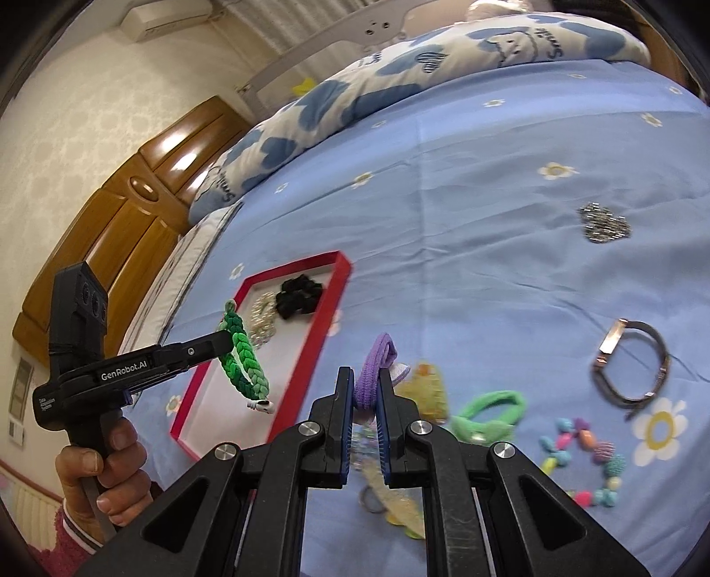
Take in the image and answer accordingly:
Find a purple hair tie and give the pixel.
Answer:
[375, 370]

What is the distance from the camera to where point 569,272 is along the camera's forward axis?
0.179 m

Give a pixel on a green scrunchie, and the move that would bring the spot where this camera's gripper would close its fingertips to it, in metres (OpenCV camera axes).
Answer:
(488, 412), offset (0.085, 0.036, 0.031)

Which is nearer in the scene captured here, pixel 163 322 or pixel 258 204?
pixel 163 322

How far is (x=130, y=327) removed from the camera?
2.384 feet

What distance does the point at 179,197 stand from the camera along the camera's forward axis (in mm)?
1047

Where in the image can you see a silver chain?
(603, 224)

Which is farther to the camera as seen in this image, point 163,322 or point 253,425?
point 163,322

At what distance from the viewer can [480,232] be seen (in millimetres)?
257

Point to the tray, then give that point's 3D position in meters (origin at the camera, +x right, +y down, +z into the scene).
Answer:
[319, 328], at (-0.042, 0.024, 0.278)

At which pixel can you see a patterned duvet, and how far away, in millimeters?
(399, 75), 588 millimeters

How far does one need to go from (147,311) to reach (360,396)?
2.743ft

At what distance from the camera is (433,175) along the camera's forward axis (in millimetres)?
355

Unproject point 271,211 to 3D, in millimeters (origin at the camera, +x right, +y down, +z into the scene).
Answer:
(-224, -234, 634)

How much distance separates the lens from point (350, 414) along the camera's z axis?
0.087m

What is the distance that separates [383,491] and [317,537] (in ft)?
0.244

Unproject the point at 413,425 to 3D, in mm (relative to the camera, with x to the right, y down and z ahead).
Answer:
(16, 37, 76)

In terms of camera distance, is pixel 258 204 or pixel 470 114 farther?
pixel 258 204

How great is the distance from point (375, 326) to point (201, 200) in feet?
3.462

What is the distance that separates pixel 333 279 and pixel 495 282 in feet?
0.560

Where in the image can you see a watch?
[630, 368]

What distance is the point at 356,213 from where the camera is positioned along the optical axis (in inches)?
16.03

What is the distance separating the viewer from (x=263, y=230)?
0.591 metres
